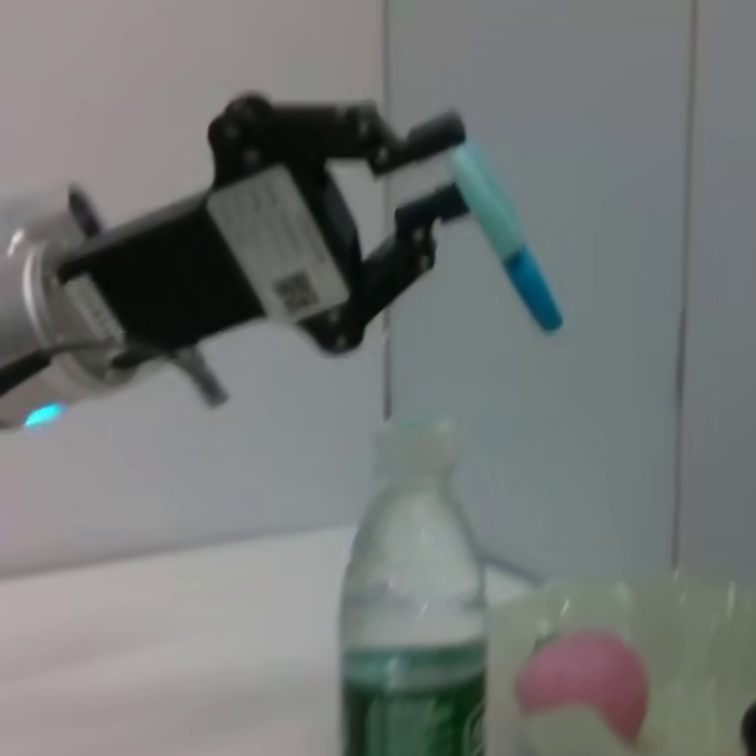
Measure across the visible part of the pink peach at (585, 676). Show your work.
Actual span ≈ 5.9 cm
Edge pixels: (529, 661), (647, 694)
Span in pixels = sqrt((647 - 529)^2 + (694 - 661)^2) = 123 px
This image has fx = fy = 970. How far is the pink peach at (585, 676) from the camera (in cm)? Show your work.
Distance from the camera = focal length * actual span / span in pixels = 970 * 5.9 / 123 = 46.5 cm
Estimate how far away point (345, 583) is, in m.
0.39
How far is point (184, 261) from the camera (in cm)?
35.1
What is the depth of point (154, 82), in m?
0.79
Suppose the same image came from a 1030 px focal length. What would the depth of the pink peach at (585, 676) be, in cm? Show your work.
Distance from the camera = focal length * actual span / span in pixels = 1030 * 5.9 / 123 = 49.4 cm
